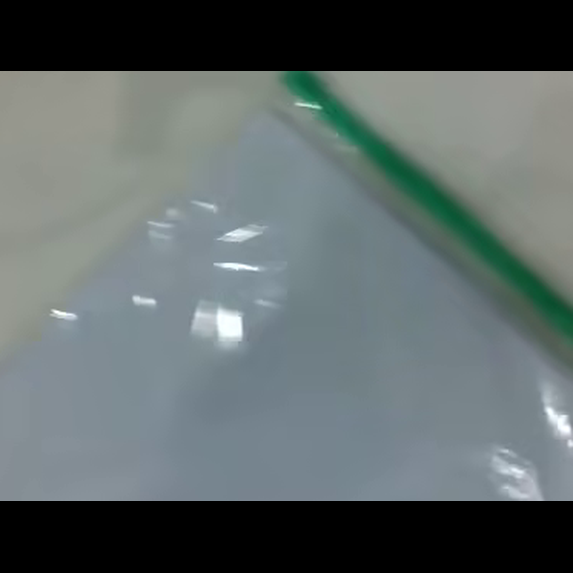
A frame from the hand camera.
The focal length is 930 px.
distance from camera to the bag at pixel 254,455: 13.2 in.
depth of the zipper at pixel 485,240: 13.1 in.
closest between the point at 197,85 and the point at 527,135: The point at 527,135.
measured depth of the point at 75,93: 16.9 in.
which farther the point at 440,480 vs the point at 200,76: The point at 200,76.
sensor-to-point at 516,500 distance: 11.9 in.
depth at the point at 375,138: 14.2 in.
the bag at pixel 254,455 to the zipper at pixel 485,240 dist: 4.4 in.
